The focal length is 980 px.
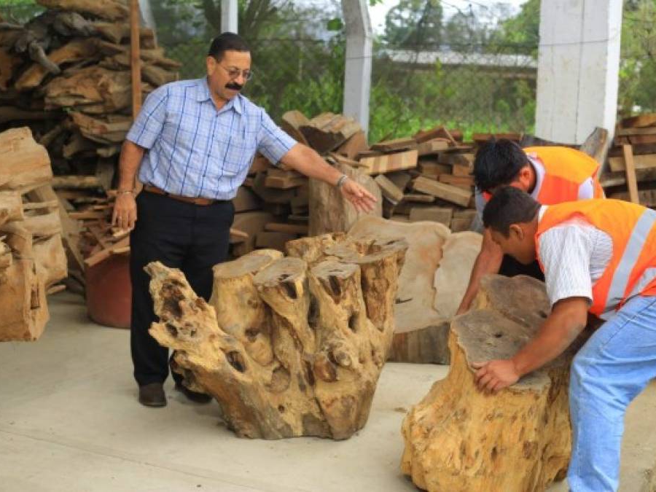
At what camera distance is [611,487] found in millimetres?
3519

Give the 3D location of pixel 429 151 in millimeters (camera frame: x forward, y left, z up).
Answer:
(7798, -812, 757)

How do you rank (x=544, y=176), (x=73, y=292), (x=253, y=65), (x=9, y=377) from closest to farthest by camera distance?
(x=544, y=176) < (x=9, y=377) < (x=73, y=292) < (x=253, y=65)

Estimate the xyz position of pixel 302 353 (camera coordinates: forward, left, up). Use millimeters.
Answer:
(4651, 123, -510)

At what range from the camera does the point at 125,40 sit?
27.8 feet

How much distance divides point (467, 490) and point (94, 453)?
1.73 metres

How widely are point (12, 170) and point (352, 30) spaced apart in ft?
16.4

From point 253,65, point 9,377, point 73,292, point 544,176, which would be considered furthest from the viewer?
point 253,65

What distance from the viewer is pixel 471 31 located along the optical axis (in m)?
11.0

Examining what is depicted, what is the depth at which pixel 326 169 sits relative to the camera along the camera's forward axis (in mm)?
5278

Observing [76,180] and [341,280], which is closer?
[341,280]

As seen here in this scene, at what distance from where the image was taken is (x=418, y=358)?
616cm

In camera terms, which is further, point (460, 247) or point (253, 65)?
point (253, 65)

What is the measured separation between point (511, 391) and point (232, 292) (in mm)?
1552

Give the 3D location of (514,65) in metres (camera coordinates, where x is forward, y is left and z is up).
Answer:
(10.49, -2.00, 1.94)

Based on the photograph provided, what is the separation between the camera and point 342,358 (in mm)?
4402

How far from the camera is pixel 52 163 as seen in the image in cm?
875

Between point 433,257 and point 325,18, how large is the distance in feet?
15.4

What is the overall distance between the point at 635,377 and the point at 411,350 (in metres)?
2.60

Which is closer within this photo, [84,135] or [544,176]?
[544,176]

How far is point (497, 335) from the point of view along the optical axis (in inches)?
159

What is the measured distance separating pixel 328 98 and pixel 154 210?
5377 mm

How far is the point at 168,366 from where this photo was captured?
5373 millimetres
